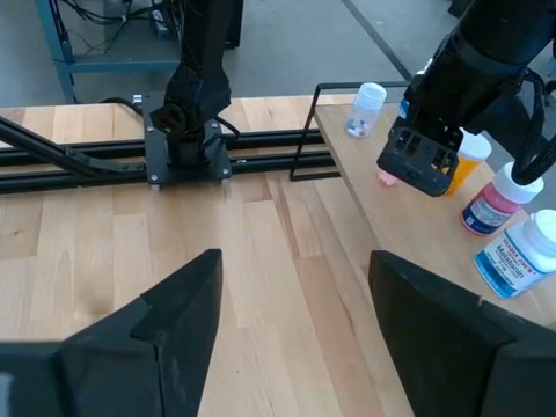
Camera-frame coordinates of the small white bottle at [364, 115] (x right, y down, z forward), in centimeters? (12.8, -11.0, 45.4)
